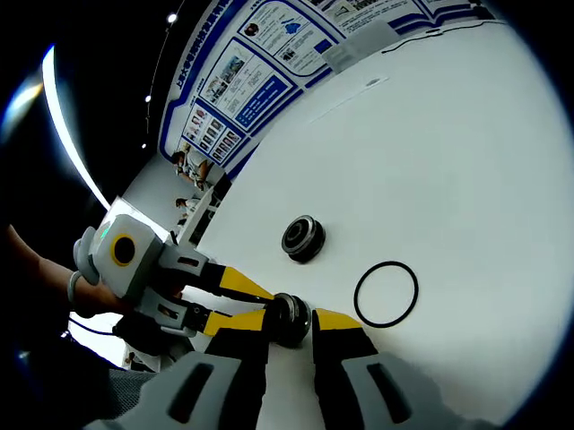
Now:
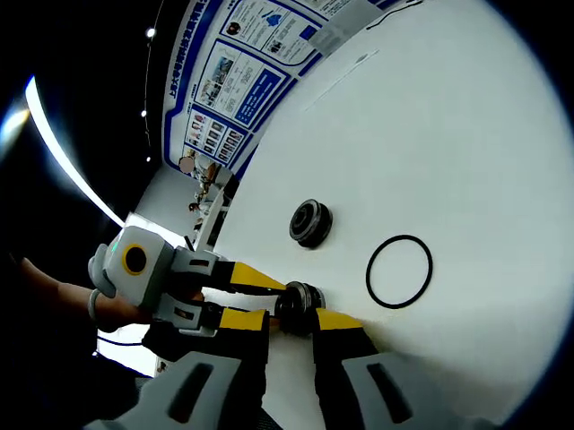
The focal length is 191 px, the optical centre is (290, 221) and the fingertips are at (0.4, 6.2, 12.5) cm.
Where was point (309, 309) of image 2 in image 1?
[296, 319]
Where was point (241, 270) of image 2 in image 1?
[231, 275]
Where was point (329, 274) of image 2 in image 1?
[318, 290]
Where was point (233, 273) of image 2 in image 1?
[223, 277]
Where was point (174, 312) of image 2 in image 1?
[157, 308]
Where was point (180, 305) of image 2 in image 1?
[165, 302]
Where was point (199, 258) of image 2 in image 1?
[188, 256]
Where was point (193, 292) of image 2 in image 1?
[176, 290]
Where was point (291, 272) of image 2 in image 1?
[279, 283]
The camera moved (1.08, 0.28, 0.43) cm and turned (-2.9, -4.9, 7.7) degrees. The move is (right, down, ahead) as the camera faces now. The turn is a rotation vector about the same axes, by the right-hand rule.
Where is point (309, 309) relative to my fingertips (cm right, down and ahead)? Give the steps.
Same point in image 1: (296, 319)
Lens distortion: small
With the camera's turn undone = (296, 319) rotated by (2.9, 4.9, -7.7) degrees = (324, 305)
Disparity in x = 324 - 309 = 15 px
Pixels from centre = 324 - 290 = 34 px
Depth = (focal length × move right - pixels from centre × move ahead) / disparity = (191 × 1.08 - 34 × 0.43) / 15 = (206.28 - 14.62) / 15 = 191.66 / 15 = 12.8 cm
Right of the camera ≈ 1.3 cm
Down from the camera ≈ 6.3 cm
From the fingertips = (right, down, depth) - fingertips = (1.3, 6.3, 12.8) - (0.4, 6.2, 12.5) = (0.9, 0.1, 0.3) cm
If I closed now, would that point be between the fingertips? yes
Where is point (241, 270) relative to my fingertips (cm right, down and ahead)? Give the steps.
Same point in image 1: (231, 275)
Lens distortion: small
With the camera's turn undone = (231, 275) rotated by (2.9, 4.9, -7.7) degrees = (256, 270)
Disparity in x = 256 - 241 = 15 px
Pixels from centre = 256 - 290 = -34 px
Depth = (focal length × move right - pixels from centre × move ahead) / disparity = (191 × 1.08 - (-34) × 0.43) / 15 = (206.28 - (-14.62)) / 15 = 220.9 / 15 = 14.7 cm
Right of the camera ≈ -4.0 cm
Down from the camera ≈ 3.9 cm
From the fingertips = (right, down, depth) - fingertips = (-4.0, 3.9, 14.7) - (0.4, 6.2, 12.5) = (-4.4, -2.3, 2.2) cm
If I closed now, would that point be between the fingertips? no
